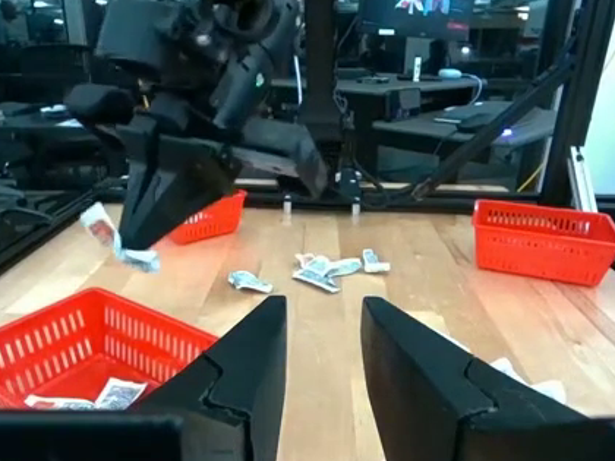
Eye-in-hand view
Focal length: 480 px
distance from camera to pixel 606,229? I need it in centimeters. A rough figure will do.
Roughly 54 cm.
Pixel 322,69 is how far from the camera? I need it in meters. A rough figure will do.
Looks like 0.65 m.
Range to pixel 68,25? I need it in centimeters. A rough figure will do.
The depth is 345 cm.
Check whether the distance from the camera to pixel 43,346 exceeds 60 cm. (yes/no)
No.
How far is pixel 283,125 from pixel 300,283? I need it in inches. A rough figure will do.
approx 10 in
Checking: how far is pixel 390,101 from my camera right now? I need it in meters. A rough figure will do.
About 1.18 m from the camera.
